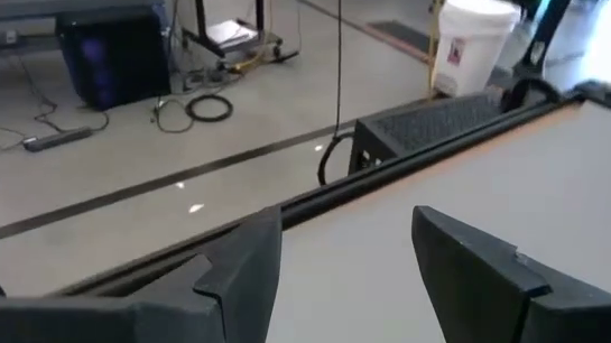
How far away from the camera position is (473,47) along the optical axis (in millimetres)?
2289

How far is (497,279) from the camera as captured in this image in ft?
0.212

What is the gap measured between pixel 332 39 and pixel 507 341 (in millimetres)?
3493

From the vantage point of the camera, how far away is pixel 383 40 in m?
3.378

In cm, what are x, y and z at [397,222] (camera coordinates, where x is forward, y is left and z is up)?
(37.5, -9.6, -5.3)

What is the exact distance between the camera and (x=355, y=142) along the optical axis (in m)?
1.143

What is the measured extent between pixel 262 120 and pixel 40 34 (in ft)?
4.839

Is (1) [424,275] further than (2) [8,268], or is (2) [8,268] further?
(2) [8,268]

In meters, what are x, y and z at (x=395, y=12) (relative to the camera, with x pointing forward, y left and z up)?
(4.129, -1.038, 1.833)

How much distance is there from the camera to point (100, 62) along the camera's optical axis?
6.618ft

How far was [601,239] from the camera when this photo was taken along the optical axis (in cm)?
37.1

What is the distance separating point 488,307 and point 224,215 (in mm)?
1540

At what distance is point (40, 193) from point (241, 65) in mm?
1532

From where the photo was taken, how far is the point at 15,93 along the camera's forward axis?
221.3 centimetres

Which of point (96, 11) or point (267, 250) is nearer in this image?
point (267, 250)

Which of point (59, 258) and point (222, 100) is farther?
point (222, 100)

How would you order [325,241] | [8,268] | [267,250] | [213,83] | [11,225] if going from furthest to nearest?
[213,83] → [11,225] → [8,268] → [325,241] → [267,250]

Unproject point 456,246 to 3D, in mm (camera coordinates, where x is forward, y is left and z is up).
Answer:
(78, -33, -16)

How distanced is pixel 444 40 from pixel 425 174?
2333 mm

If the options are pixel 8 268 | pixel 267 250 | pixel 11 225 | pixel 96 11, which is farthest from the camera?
pixel 96 11

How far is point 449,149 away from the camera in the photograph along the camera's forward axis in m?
0.470

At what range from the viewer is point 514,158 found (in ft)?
1.569

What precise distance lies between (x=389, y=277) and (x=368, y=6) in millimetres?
4501
